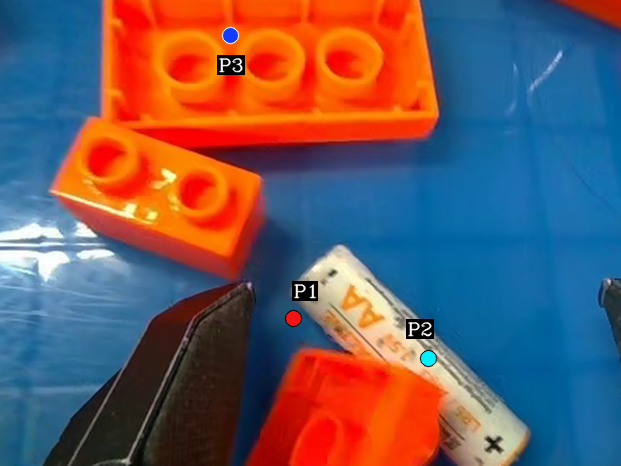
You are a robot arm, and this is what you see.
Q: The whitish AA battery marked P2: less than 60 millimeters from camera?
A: no
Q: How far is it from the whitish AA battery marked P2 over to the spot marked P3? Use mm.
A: From the whitish AA battery marked P2 to the spot marked P3 it is 78 millimeters.
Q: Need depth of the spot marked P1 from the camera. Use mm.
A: The scene depth at the spot marked P1 is 112 millimeters.
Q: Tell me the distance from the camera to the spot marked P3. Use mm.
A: As far as I can tell, the spot marked P3 is 119 millimeters from the camera.
